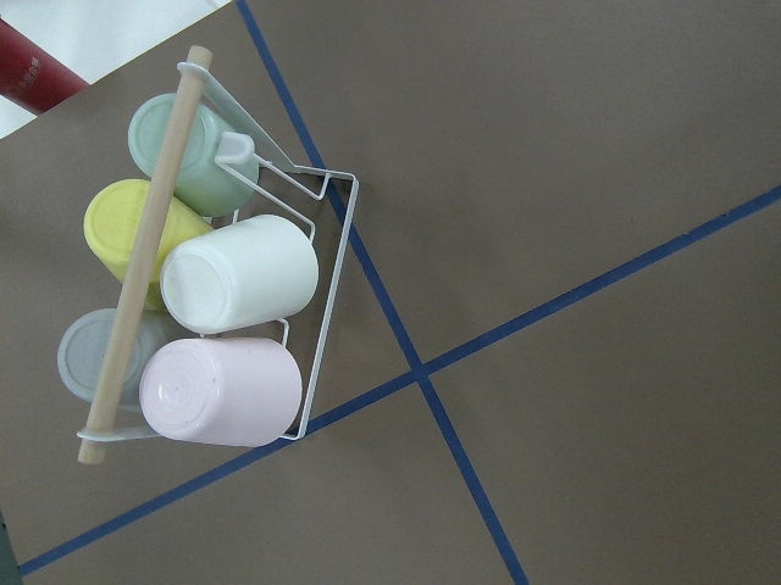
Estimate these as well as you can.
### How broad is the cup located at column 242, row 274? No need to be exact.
Roughly 6 cm

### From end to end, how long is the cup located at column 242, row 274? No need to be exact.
Roughly 10 cm

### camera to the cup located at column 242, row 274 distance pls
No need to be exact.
Roughly 33 cm

